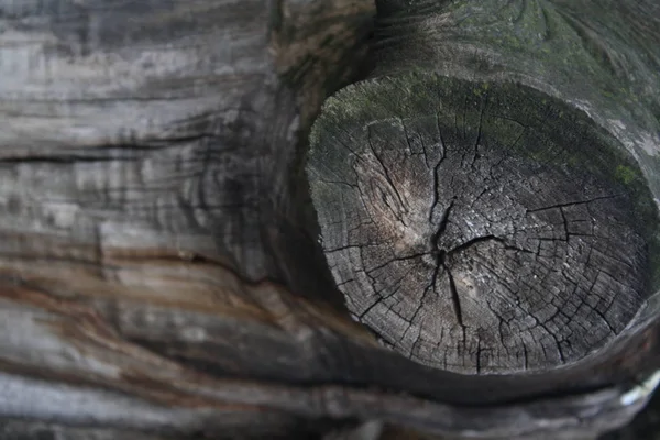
The wood knot is approximately 12 cm in width.
Along the camera's viewing axis, the wood knot is 35 cm out.
